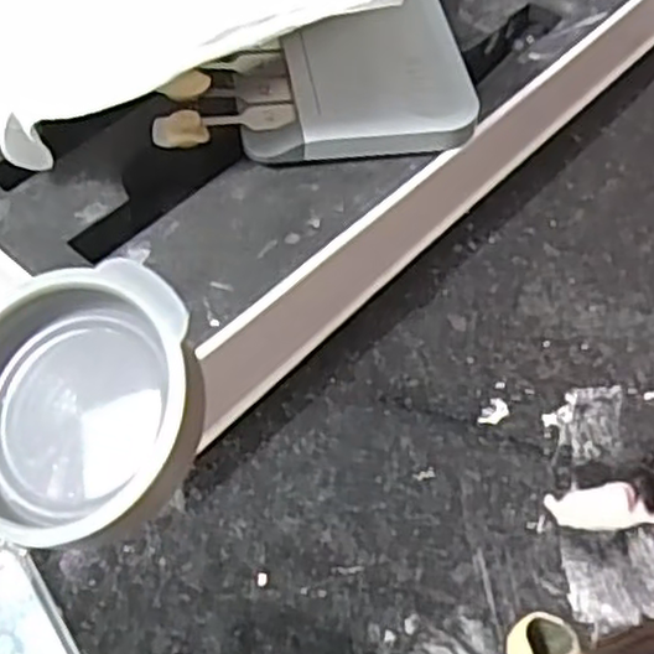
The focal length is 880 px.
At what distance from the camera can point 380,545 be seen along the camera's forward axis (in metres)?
0.16

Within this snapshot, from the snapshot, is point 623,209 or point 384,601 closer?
point 384,601

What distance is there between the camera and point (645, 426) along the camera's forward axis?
175 millimetres

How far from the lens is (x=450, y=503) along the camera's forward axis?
16.3 centimetres

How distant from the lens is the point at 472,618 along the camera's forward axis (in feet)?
0.50

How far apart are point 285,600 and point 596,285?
97 mm

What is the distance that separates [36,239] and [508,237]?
0.340 feet

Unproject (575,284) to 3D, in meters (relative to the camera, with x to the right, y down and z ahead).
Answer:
(0.054, -0.009, 0.196)

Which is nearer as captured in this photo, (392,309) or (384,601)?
(384,601)

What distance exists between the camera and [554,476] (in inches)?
6.62

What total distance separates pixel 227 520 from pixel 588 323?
8.7cm

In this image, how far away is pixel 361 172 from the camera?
18.0 centimetres

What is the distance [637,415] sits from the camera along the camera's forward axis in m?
0.18

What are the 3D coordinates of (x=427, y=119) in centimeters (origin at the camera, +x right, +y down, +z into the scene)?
(2.0, -4.2, 18.0)

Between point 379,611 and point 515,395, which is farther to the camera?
point 515,395

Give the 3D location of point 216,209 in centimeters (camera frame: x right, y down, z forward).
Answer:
(-2.2, -2.3, 17.3)

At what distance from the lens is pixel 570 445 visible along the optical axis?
6.77 inches

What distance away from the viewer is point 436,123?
7.09 inches

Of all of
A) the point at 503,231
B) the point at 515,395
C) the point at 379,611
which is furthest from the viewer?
the point at 503,231

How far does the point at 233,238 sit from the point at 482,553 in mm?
74

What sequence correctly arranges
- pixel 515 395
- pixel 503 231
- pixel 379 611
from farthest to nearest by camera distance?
pixel 503 231 > pixel 515 395 > pixel 379 611

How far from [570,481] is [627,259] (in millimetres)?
59
